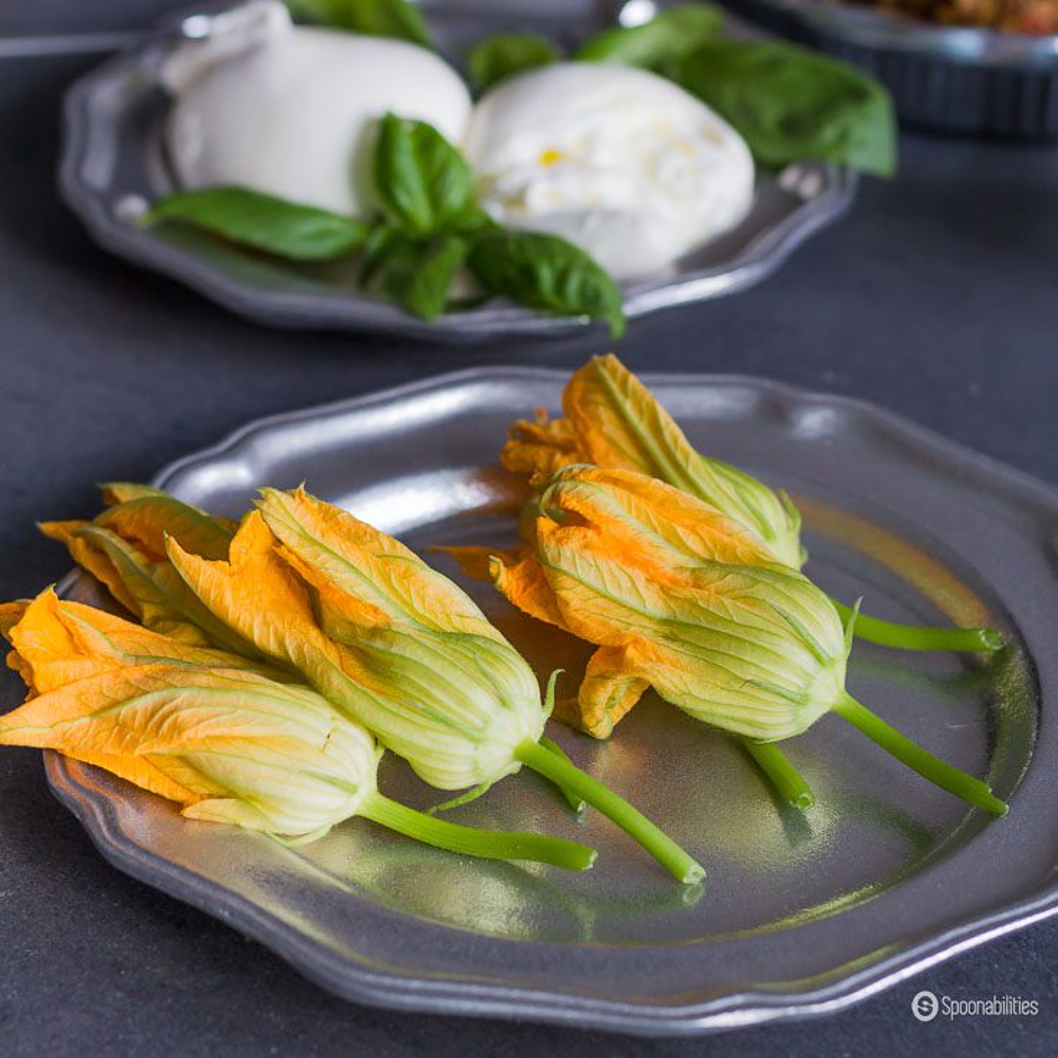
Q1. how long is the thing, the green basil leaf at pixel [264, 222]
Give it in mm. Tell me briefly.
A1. 62 mm end to end.

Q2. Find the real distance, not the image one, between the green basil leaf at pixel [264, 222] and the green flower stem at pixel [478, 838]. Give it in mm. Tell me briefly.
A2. Somewhere around 271 mm.

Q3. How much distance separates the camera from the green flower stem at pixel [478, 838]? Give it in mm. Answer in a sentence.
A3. It's 454 mm away.

